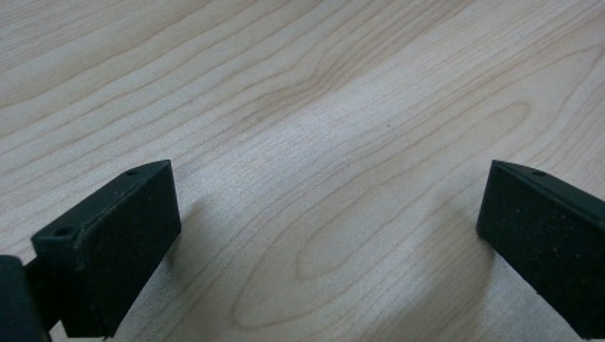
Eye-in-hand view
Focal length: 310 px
Which one is closer to the lens, pixel column 388, row 153 or pixel column 281, row 37, in this image?

Pixel column 388, row 153

From where this photo was taken, how far away is pixel column 214, row 23 in mm?

Approximately 131 millimeters

Pixel column 507, row 84 — depth in mm?

Approximately 118 millimeters

What's nearer the camera in this picture, pixel column 220, row 265 or pixel column 151, row 96?

Pixel column 220, row 265

Looking at this photo, what's the depth of pixel column 391, row 289 in mm?

Approximately 88 millimeters

I need the actual distance from pixel column 391, row 289 to pixel column 388, row 153, not the on-screen one. Use mm.

Approximately 44 millimeters

Could you work out the distance between pixel column 507, row 84 and pixel column 151, row 96 in mm?

Approximately 135 millimeters

Report the point-to-point distance between pixel column 281, row 37 and pixel column 220, row 265. Use mm.

Approximately 92 millimeters

